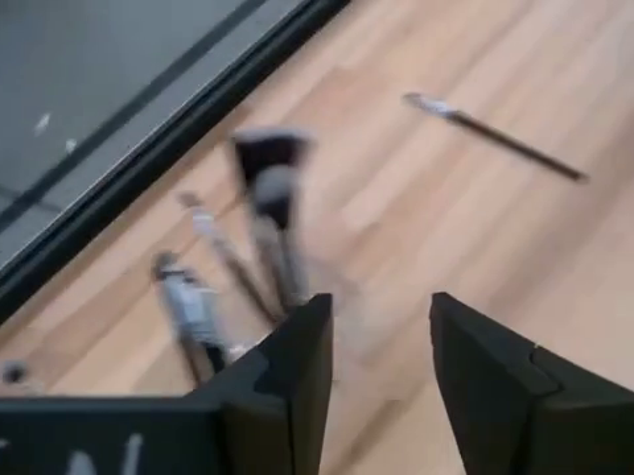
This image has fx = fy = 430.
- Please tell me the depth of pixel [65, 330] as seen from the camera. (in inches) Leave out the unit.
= 12.1
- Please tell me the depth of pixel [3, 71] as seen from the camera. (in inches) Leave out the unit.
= 68.9
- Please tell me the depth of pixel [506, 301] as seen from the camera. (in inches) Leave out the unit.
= 10.3
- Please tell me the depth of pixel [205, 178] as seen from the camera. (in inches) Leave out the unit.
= 13.2
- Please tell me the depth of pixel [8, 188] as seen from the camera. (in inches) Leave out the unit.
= 60.3
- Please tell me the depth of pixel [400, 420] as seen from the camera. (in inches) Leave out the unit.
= 9.8
